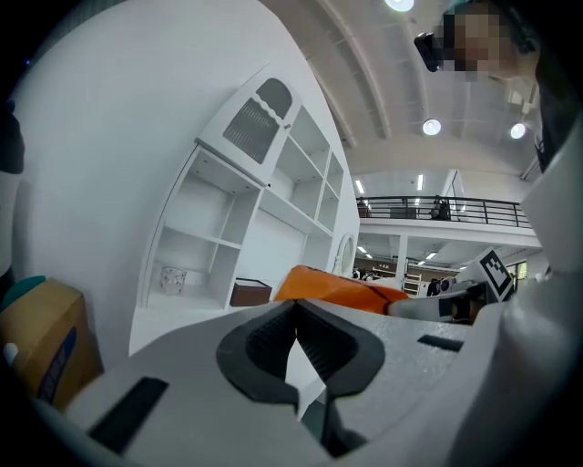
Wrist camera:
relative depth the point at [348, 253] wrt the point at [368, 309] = 6.6 feet
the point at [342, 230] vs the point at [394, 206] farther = the point at [394, 206]
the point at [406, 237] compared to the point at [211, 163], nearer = the point at [211, 163]
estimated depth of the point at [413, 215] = 11.0 feet
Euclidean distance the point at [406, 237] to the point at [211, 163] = 14.8 feet
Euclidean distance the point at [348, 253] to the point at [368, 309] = 7.2 feet
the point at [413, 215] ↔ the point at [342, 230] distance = 11.0 feet
